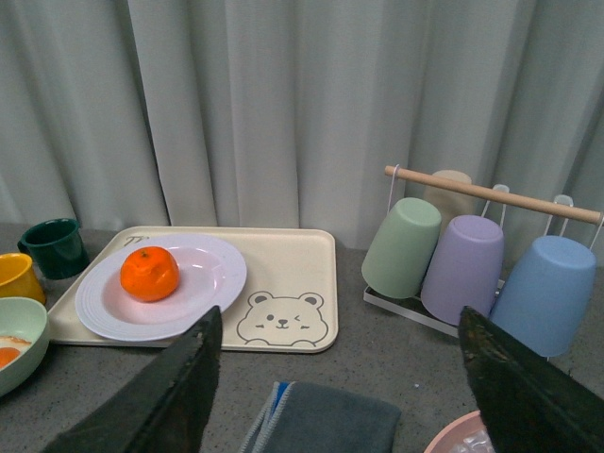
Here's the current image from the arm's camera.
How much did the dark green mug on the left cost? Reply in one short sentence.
I can't tell the dark green mug's price from a photo.
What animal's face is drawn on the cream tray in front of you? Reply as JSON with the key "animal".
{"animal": "bear"}
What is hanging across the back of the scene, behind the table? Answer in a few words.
A light grey curtain.
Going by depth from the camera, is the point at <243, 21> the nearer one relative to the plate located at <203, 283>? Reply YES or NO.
YES
